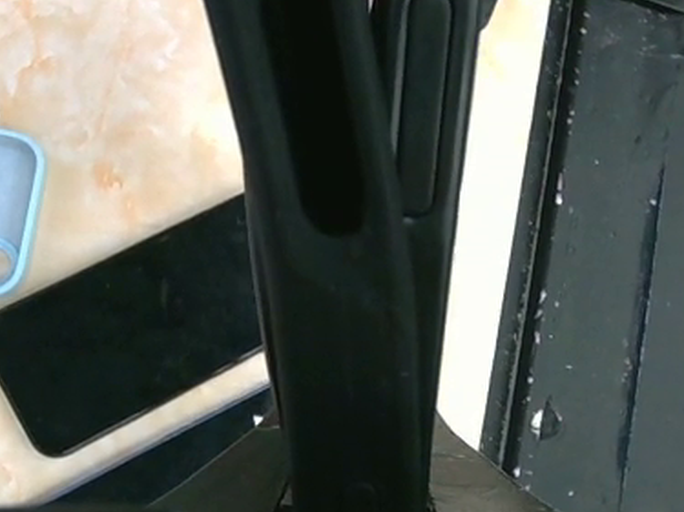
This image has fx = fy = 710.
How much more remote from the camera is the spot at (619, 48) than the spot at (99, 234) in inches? Something like 3.1 inches.
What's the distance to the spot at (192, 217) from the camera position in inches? Depth: 13.3 inches.
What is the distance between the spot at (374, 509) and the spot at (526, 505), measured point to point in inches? About 0.9 inches, straight-line.
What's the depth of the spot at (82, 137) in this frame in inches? I'd estimate 13.4 inches.
